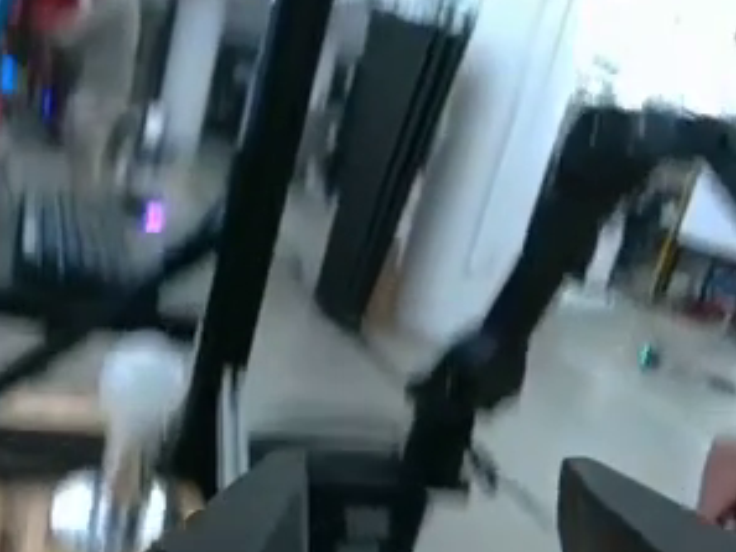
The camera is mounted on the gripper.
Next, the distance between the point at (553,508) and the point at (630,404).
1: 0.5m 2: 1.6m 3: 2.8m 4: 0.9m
2
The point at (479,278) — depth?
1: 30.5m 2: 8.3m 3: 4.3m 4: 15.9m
3
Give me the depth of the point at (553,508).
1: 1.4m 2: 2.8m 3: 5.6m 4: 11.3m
2
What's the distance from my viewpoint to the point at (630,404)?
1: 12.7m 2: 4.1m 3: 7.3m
2
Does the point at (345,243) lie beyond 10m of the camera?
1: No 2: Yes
1
